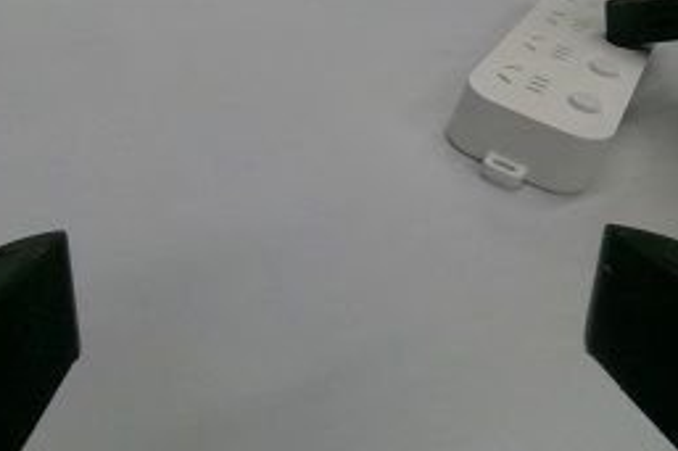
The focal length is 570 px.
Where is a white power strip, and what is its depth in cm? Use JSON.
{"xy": [552, 80], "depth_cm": 26.4}
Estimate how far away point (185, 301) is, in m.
0.195
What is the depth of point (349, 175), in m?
0.250
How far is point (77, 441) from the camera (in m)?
0.159
